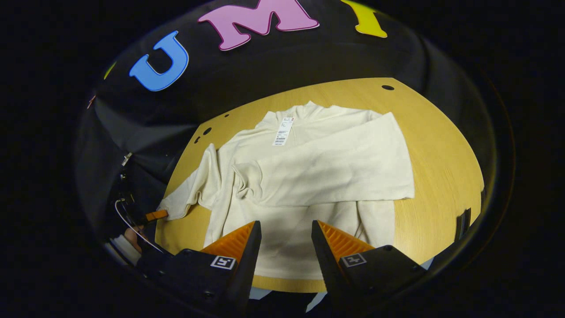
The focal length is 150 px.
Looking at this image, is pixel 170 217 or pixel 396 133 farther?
pixel 170 217

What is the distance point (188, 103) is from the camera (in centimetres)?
49.4

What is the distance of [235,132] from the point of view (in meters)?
0.496

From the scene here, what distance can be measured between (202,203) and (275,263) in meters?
0.269

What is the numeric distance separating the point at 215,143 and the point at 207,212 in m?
0.311

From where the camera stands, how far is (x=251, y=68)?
0.427m

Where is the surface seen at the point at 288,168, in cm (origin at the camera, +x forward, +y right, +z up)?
(30.8, 1.3, -1.4)

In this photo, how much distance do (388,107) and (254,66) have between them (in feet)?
1.678

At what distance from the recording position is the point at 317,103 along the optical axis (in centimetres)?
44.4

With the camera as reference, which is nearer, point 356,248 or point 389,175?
point 356,248

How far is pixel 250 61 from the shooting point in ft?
1.280

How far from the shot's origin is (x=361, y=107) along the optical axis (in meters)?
0.362

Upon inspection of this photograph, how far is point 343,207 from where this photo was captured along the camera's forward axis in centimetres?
20.9

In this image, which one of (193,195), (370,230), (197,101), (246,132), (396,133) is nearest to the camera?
(370,230)

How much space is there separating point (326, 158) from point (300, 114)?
0.212m

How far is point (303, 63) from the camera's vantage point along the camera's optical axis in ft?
1.437

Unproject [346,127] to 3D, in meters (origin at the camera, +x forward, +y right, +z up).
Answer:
(0.321, 0.158, 0.099)
